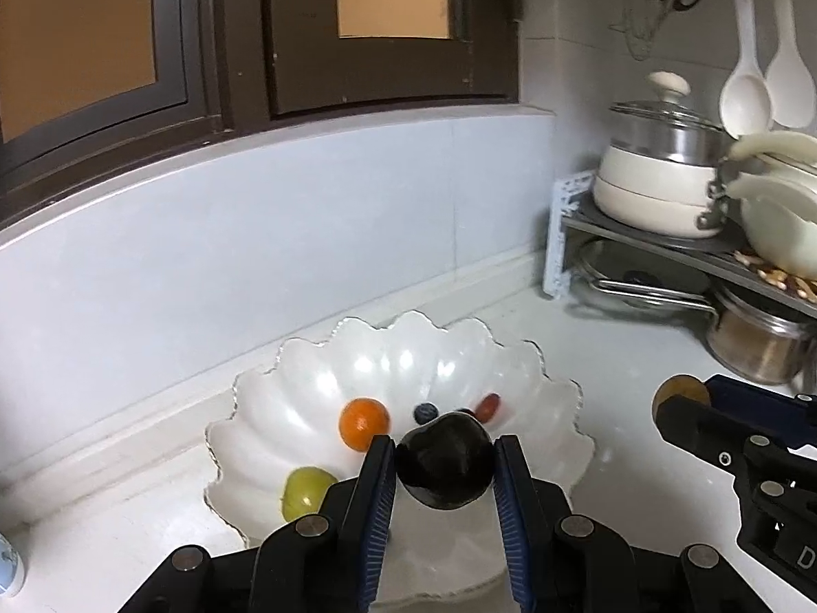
If you stood opposite the camera facing the lens, which side is the cream kettle on, right or left? -> left
Using screen coordinates where y increases downward, is the dy needed to move a cursor from the cream kettle to the dark plum positive or negative? -> positive
Ranking the objects by how close they appear to the image's bottom edge, closest first, does the cream kettle rank above the dark plum? -> no
Considering only the dark plum and the cream kettle, is the cream kettle in the foreground or the background? -> the background
If the arm drove the camera straight at either of the dark plum or the cream kettle at the same speed, which would leave more time to stop before impact? -> the cream kettle
To move the cream kettle off the picture by the shortest route, should it be slid left or right? -> right
